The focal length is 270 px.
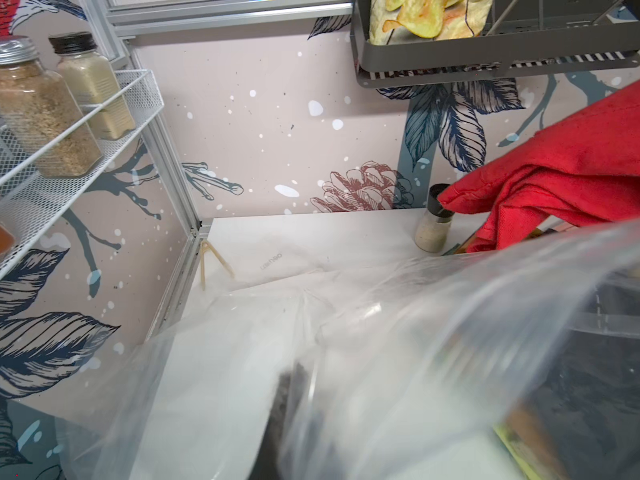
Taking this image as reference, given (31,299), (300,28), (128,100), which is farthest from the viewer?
(300,28)

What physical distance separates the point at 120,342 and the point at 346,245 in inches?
19.01

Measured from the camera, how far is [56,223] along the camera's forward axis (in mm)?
338

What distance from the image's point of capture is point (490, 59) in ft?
1.27

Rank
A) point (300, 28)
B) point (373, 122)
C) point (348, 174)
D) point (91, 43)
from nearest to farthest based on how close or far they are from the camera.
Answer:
1. point (91, 43)
2. point (300, 28)
3. point (373, 122)
4. point (348, 174)

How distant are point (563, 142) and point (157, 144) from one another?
65.5 cm

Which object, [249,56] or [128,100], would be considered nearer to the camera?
[128,100]

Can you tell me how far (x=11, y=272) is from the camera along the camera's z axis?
0.925 ft

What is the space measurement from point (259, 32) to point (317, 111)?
0.18 metres

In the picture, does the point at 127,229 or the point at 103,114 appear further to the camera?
the point at 127,229

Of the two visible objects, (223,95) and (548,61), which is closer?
(548,61)

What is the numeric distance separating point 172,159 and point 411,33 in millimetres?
529

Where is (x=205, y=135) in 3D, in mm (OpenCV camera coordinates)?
(-265, -226, 589)

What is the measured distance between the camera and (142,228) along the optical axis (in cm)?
52.8

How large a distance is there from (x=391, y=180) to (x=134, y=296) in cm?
63.4

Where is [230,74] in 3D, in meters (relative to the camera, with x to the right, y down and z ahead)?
(-0.180, -0.310, 0.517)

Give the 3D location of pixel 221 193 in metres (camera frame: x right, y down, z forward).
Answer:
(-0.263, -0.117, 0.691)

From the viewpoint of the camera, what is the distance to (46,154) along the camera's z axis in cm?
23.7

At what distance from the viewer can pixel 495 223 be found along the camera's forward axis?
0.33m

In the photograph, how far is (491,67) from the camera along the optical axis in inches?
16.35

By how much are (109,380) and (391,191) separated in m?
0.71

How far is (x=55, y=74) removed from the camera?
0.750ft

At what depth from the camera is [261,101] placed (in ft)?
1.83
